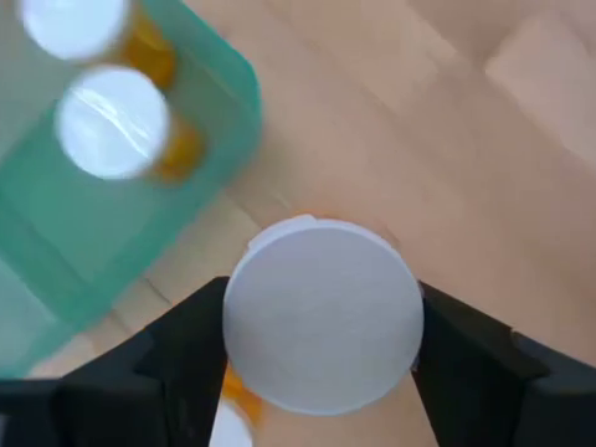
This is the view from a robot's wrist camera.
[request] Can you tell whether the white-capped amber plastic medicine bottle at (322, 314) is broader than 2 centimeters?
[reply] Yes.
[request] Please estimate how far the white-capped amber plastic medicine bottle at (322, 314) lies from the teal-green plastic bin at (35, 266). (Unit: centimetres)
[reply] 21.7 centimeters.
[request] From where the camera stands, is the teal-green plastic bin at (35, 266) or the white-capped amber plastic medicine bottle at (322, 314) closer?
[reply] The white-capped amber plastic medicine bottle.
